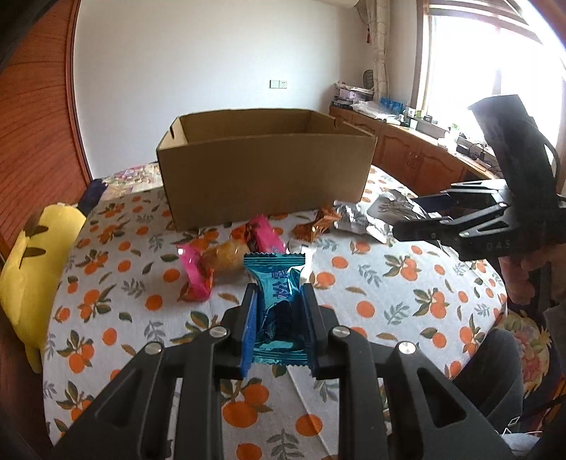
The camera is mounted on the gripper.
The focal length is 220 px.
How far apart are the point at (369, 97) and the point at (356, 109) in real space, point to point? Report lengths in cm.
Approx. 31 centimetres.
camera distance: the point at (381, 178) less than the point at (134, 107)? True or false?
True.
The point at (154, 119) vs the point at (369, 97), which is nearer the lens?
The point at (154, 119).
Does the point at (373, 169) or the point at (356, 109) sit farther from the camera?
The point at (356, 109).
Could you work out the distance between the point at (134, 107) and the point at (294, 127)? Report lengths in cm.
Approx. 177 centimetres.
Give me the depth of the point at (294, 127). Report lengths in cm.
Approx. 46 centimetres.
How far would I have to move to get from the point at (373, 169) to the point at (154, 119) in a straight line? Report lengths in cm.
Approx. 186 centimetres.
